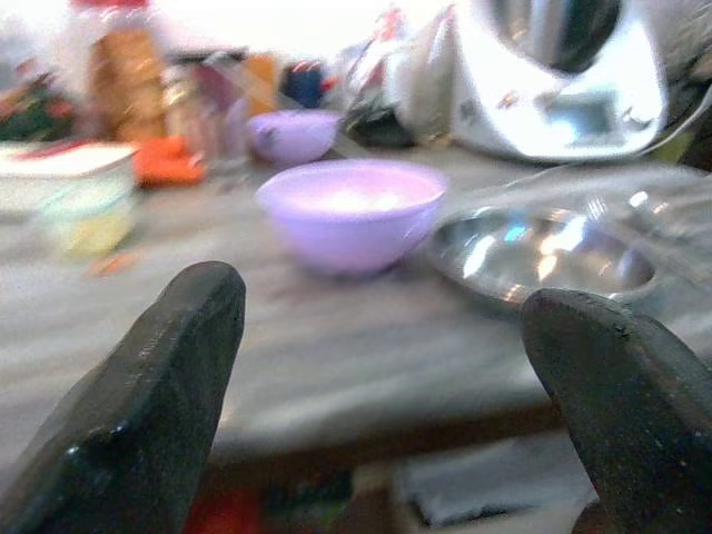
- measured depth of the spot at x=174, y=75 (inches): 27.0
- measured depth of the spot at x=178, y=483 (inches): 2.8
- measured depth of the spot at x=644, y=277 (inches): 12.0
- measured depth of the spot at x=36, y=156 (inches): 19.4
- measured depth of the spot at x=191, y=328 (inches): 2.9
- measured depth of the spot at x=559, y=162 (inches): 25.8
